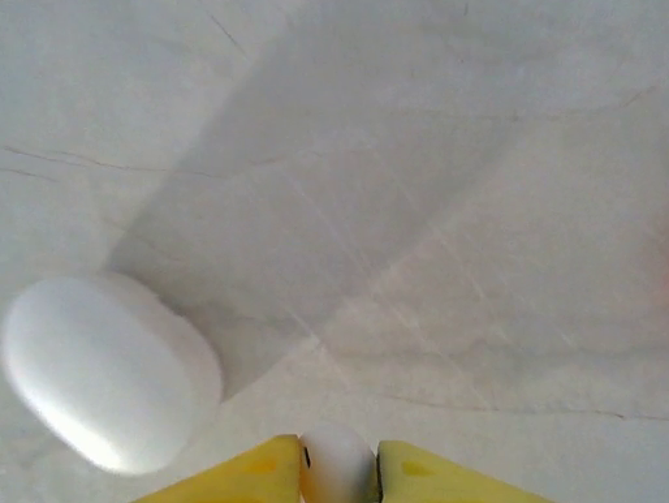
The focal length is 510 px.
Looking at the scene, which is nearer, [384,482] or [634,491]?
[384,482]

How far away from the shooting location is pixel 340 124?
0.14m

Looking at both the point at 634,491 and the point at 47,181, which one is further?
the point at 47,181

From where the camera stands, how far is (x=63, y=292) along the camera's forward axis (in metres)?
0.13

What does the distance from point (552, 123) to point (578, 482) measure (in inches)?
3.63

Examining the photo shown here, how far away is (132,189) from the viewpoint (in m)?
0.15

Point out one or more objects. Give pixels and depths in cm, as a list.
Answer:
- earbud [339, 467]: 8.1 cm
- table [469, 157]: 13.0 cm
- closed white case [111, 372]: 12.6 cm

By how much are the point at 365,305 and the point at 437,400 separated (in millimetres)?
32

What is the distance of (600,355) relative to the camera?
127 mm

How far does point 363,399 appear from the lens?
14.0 cm

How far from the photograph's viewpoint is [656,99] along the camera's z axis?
12.1 centimetres

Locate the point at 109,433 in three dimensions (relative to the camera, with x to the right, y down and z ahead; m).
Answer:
(-0.058, 0.047, 0.128)

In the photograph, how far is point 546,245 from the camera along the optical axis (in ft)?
0.42

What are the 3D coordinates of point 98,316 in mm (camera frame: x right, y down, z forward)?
(-59, 16, 125)

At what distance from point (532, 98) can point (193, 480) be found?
11.3 cm

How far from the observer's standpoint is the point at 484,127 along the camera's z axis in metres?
0.13

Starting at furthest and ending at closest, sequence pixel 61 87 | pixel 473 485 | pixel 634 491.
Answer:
pixel 61 87, pixel 634 491, pixel 473 485
